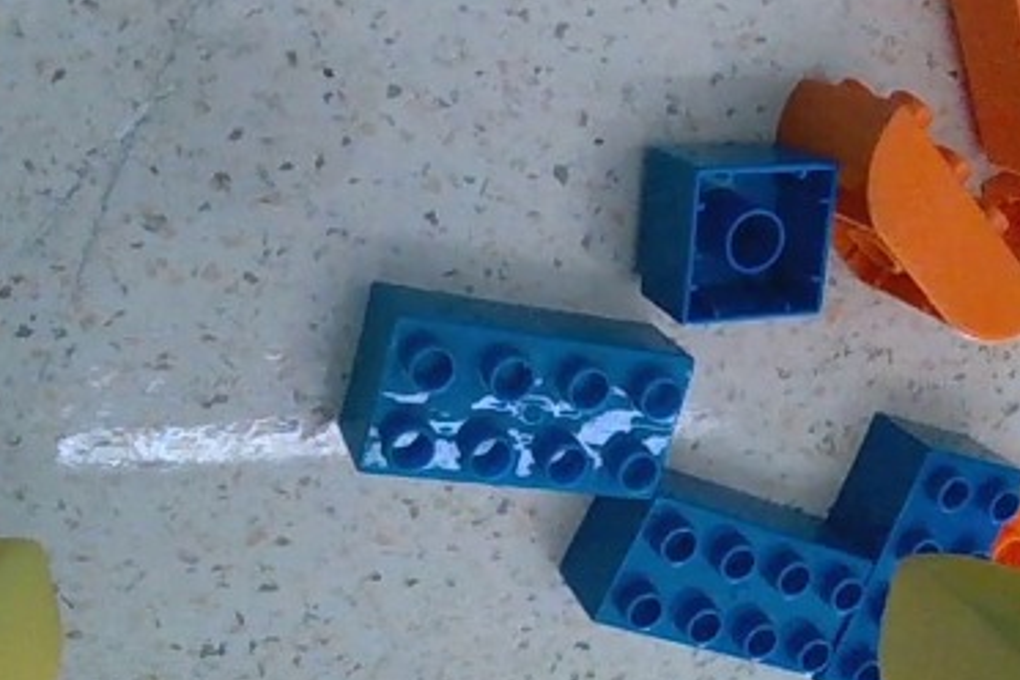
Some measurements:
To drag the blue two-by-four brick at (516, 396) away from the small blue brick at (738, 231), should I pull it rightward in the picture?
No
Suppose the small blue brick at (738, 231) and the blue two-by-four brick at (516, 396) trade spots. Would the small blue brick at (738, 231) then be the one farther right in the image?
No
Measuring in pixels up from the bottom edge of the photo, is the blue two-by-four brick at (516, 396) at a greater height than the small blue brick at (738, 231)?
No
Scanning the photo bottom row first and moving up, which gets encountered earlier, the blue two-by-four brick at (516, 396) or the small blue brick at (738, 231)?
The blue two-by-four brick
